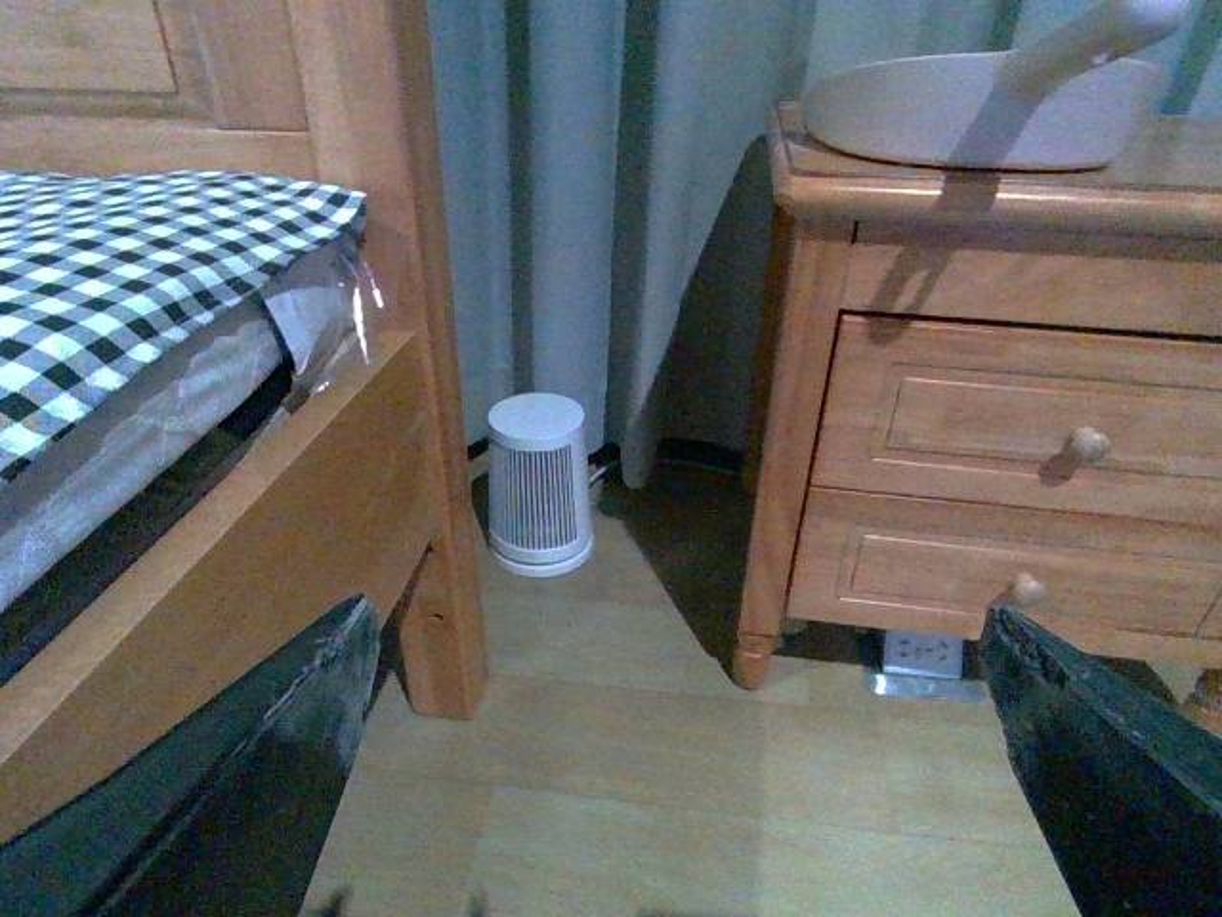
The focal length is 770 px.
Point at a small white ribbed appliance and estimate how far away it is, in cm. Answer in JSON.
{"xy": [537, 484], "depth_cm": 87.4}
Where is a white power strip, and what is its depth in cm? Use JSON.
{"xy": [921, 656], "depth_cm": 76.1}
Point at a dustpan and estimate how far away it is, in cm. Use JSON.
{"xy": [984, 106], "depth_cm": 46.0}
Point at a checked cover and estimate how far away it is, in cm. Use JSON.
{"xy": [134, 268], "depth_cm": 30.3}
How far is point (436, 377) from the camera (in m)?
0.51
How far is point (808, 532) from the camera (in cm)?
62.7
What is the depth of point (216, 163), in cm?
45.1
